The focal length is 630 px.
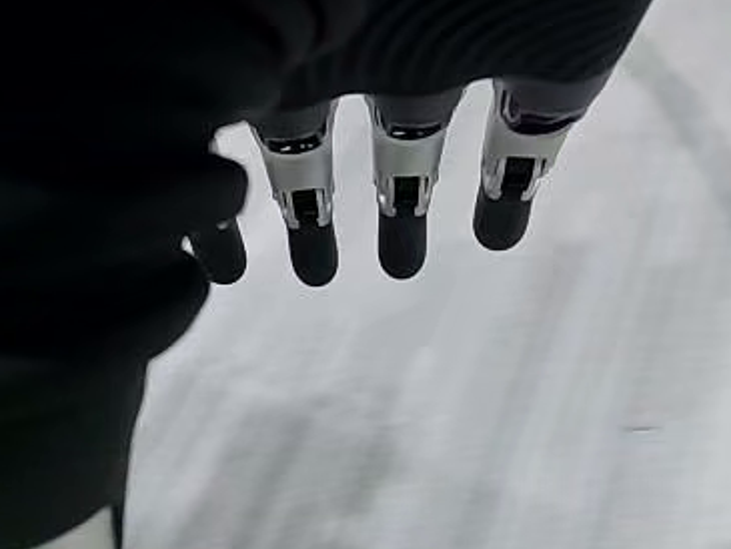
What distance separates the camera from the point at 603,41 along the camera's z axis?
93 millimetres

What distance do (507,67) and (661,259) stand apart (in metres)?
0.684

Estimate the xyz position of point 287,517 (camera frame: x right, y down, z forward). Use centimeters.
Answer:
(-7.5, 23.3, 58.0)

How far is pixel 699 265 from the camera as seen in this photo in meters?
0.704

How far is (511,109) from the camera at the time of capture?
5.00 inches

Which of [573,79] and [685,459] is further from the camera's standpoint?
[685,459]

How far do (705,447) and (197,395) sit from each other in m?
0.501

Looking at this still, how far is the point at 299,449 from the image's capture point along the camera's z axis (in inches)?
24.11

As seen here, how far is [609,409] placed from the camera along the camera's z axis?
0.625 m

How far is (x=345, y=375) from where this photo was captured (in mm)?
651

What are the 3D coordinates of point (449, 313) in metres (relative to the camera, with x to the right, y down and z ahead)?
(0.089, 0.043, 0.682)

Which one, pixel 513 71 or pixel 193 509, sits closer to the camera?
pixel 513 71

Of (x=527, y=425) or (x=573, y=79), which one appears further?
(x=527, y=425)

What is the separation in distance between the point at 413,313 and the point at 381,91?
1.930ft

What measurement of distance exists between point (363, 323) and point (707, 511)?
0.369m

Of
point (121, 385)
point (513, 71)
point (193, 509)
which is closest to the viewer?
point (121, 385)

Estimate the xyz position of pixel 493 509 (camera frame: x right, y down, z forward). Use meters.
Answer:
(0.120, 0.221, 0.579)

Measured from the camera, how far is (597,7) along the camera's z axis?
0.083 meters

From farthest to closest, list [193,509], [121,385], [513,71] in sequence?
[193,509]
[513,71]
[121,385]

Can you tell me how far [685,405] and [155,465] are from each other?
0.526 meters

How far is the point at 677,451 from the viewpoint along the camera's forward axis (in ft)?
1.979

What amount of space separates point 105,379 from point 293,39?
0.138 feet

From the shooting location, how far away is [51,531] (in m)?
0.066
